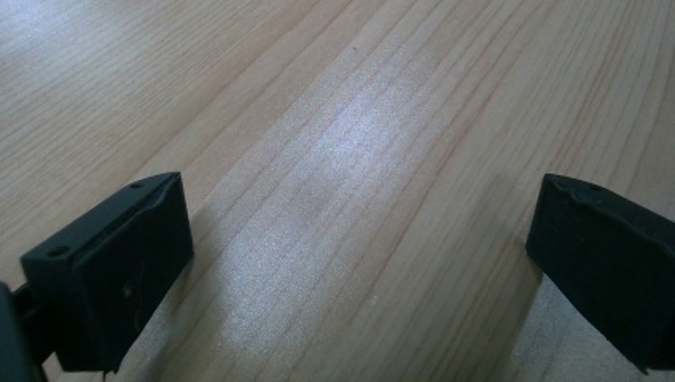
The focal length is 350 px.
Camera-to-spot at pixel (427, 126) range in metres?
Approximately 0.113 metres
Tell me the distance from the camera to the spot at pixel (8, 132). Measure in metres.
Approximately 0.109 metres
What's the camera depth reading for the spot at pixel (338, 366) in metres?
Approximately 0.085 metres
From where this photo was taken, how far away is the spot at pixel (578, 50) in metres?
Approximately 0.126 metres
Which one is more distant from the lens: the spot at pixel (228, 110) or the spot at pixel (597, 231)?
The spot at pixel (228, 110)
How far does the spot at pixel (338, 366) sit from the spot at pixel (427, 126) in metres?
Approximately 0.076 metres
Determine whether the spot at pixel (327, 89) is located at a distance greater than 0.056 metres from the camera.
Yep
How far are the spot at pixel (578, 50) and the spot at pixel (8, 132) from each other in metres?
Approximately 0.197 metres
